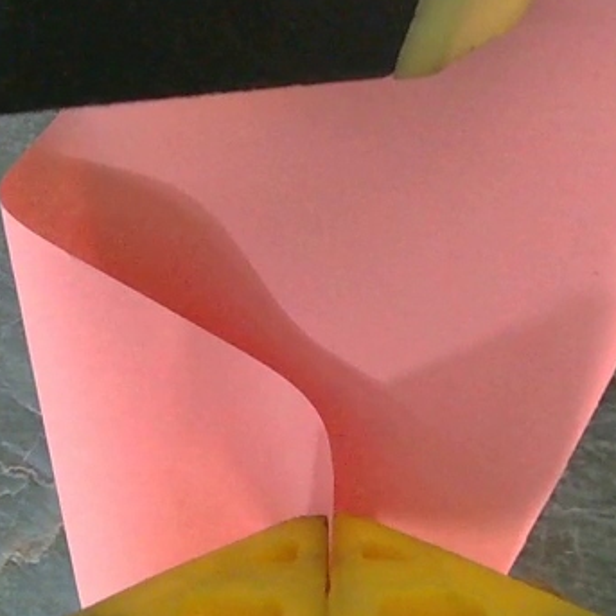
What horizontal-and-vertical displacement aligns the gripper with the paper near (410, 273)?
10 millimetres right and 32 millimetres up to line up with the paper near (410, 273).
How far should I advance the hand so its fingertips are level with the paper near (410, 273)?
It's 18 millimetres.
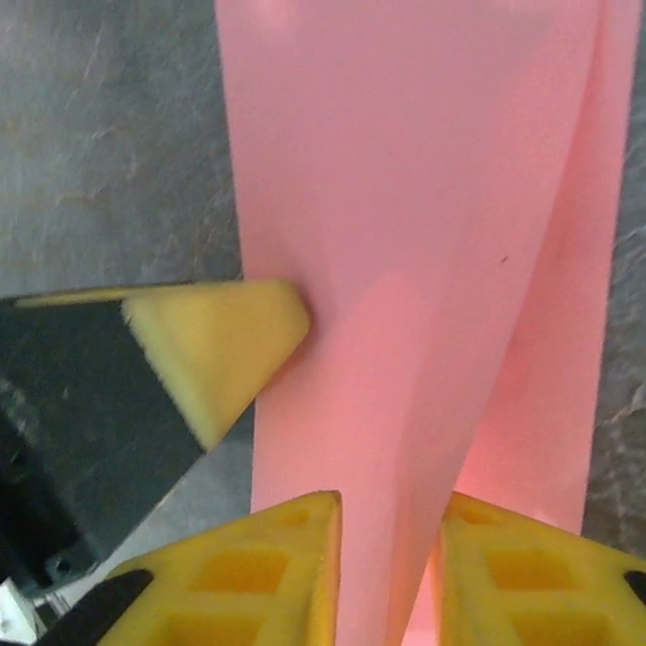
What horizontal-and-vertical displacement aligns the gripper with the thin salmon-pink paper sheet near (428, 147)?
8 millimetres right and 58 millimetres up to line up with the thin salmon-pink paper sheet near (428, 147).
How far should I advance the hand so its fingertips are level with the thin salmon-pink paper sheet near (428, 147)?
It's 39 millimetres.
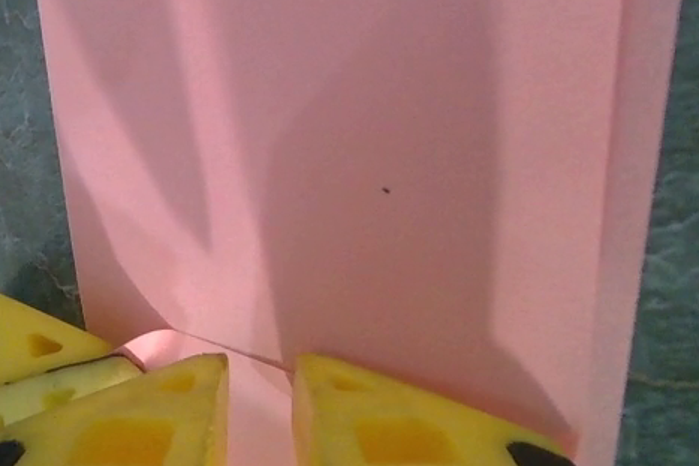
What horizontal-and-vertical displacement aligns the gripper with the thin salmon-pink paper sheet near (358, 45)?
12 millimetres right and 52 millimetres up to line up with the thin salmon-pink paper sheet near (358, 45).
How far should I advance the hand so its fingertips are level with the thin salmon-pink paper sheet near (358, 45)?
It's 8 millimetres.
